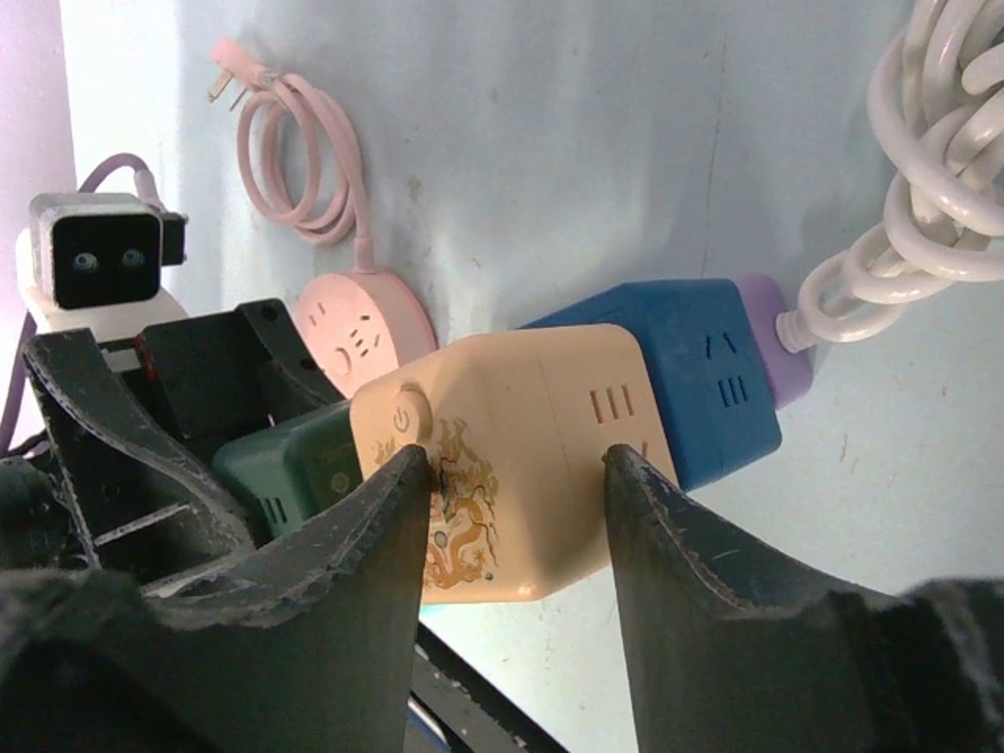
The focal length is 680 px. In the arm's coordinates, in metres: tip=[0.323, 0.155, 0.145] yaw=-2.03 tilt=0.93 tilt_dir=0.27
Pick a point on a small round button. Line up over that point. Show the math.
Small round button: pixel (410, 416)
Spot straight below the gripper: (516, 458)
Offset right in the picture ≈ -0.019 m
Offset up in the picture ≈ 0.009 m
Picture right, in the arm's axes = (cos(yaw), sin(yaw)) = (cos(-2.03), sin(-2.03)) = (-0.443, -0.896)
Picture up, in the arm's axes = (-sin(yaw), cos(yaw)) = (0.896, -0.443)
Move = offset right × picture right + offset up × picture up = -0.019 × (-0.443, -0.896) + 0.009 × (0.896, -0.443) = (0.016, 0.013) m
Target = tip + move = (0.323, 0.155) + (0.016, 0.013) = (0.339, 0.168) m
Length of the move = √(0.016² + 0.013²) = 0.021 m
Lined up to begin with (within 0.02 m)? 0.021 ≥ 0.02, so no
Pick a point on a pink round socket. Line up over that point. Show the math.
Pink round socket: pixel (360, 317)
Spot straight below the gripper: (516, 458)
Offset right in the picture ≈ -0.211 m
Offset up in the picture ≈ -0.002 m
Picture right, in the arm's axes = (cos(yaw), sin(yaw)) = (cos(-2.03), sin(-2.03)) = (-0.443, -0.896)
Picture up, in the arm's axes = (-sin(yaw), cos(yaw)) = (0.896, -0.443)
Move = offset right × picture right + offset up × picture up = -0.211 × (-0.443, -0.896) + (-0.002) × (0.896, -0.443) = (0.092, 0.190) m
Target = tip + move = (0.323, 0.155) + (0.092, 0.190) = (0.415, 0.345) m
Length of the move = √(0.092² + 0.190²) = 0.211 m
Lined up to begin with (within 0.02 m)? 0.211 ≥ 0.02, so no
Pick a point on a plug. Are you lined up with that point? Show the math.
Plug: pixel (683, 314)
Spot straight below the gripper: (516, 458)
Offset right in the picture ≈ 0.001 m
Offset up in the picture ≈ 0.023 m
Picture right, in the arm's axes = (cos(yaw), sin(yaw)) = (cos(-2.03), sin(-2.03)) = (-0.443, -0.896)
Picture up, in the arm's axes = (-sin(yaw), cos(yaw)) = (0.896, -0.443)
Move = offset right × picture right + offset up × picture up = 0.001 × (-0.443, -0.896) + 0.023 × (0.896, -0.443) = (0.020, -0.011) m
Target = tip + move = (0.323, 0.155) + (0.020, -0.011) = (0.343, 0.144) m
Length of the move = √(0.020² + (-0.011)²) = 0.023 m
Lined up (within 0.02 m)? 0.023 ≥ 0.02, so no
